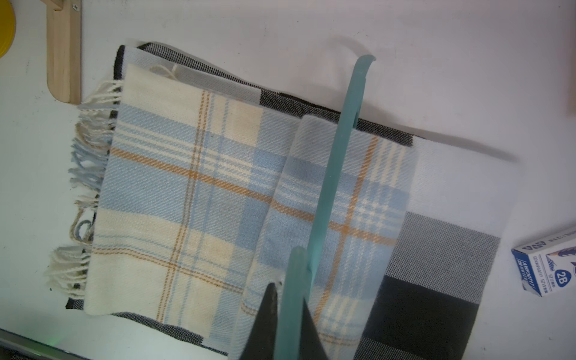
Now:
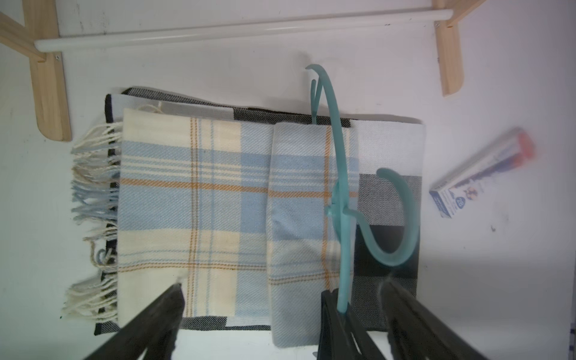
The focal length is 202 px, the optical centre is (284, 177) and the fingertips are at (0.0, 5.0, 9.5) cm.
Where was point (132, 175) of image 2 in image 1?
[123, 146]
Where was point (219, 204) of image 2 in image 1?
[217, 204]
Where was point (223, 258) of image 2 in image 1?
[209, 269]
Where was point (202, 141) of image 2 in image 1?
[212, 123]
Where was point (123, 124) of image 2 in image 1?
[124, 82]
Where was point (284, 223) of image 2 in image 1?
[279, 247]
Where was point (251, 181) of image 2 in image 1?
[261, 186]
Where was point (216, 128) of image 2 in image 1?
[231, 110]
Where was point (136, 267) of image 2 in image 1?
[112, 251]
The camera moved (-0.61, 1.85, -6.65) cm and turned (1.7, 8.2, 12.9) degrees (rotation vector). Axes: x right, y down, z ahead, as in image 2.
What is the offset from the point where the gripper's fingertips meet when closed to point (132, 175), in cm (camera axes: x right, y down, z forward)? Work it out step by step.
Same point in image 1: (123, 146)
Lens distortion: small
Without the rotation = (123, 146) rotated by (-1.7, -8.2, -12.9) degrees = (67, 193)
Parallax in x = 67 - 132 = -65 px
Pixels from centre = 67 - 284 = -217 px
Depth = (focal length * move right - pixels from centre * move ahead) / parallax = (202 * (-0.61) - (-217) * (-6.65)) / (-65) = (-123.22 - 1443.05) / (-65) = -1566.27 / (-65) = 24.1 cm
Right of the camera = (x - centre x) * depth / focal length = (132 - 284) * 24.1 / 202 = -18.1 cm
Down from the camera = (y - centre y) * depth / focal length = (175 - 177) * 24.1 / 202 = -0.2 cm
From the fingertips = (right, down, depth) - fingertips = (-18.1, -0.2, 24.1) - (0.0, 5.0, 9.5) = (-18.1, -5.2, 14.6) cm
Between the fingers? no
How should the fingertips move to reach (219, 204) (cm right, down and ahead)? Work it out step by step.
Same point in image 1: (217, 204)
Lens distortion: small
Without the rotation = (217, 204) rotated by (-1.7, -8.2, -12.9) degrees = (192, 230)
Parallax in x = 192 - 219 = -27 px
Pixels from centre = 192 - 284 = -92 px
Depth = (focal length * move right - pixels from centre * move ahead) / parallax = (202 * (-0.61) - (-92) * (-6.65)) / (-27) = (-123.22 - 611.8) / (-27) = -735.02 / (-27) = 27.2 cm
Right of the camera ~ -8.8 cm
Down from the camera ~ 3.3 cm
From the fingertips = (right, down, depth) - fingertips = (-8.8, 3.3, 27.2) - (0.0, 5.0, 9.5) = (-8.8, -1.7, 17.7) cm
Between the fingers? no
